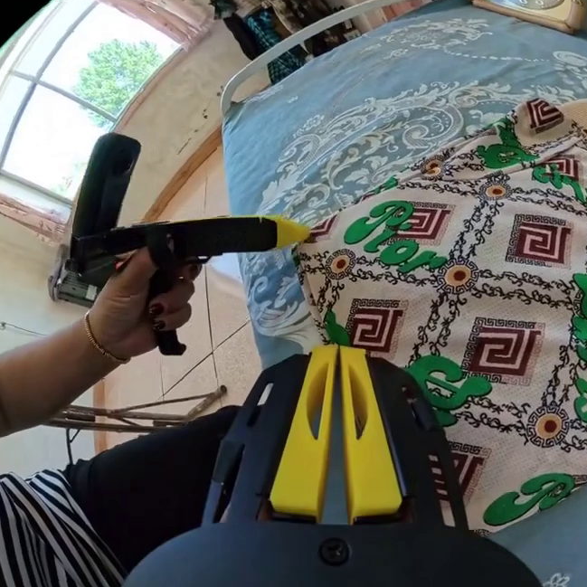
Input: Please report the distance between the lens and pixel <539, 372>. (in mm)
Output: 104 mm
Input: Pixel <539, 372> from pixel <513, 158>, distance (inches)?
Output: 7.8 in
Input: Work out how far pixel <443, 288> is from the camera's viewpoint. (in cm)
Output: 16.6 cm
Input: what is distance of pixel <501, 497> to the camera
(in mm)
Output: 86 mm
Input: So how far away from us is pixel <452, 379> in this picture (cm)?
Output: 14.0 cm
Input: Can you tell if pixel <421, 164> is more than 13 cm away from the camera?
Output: Yes
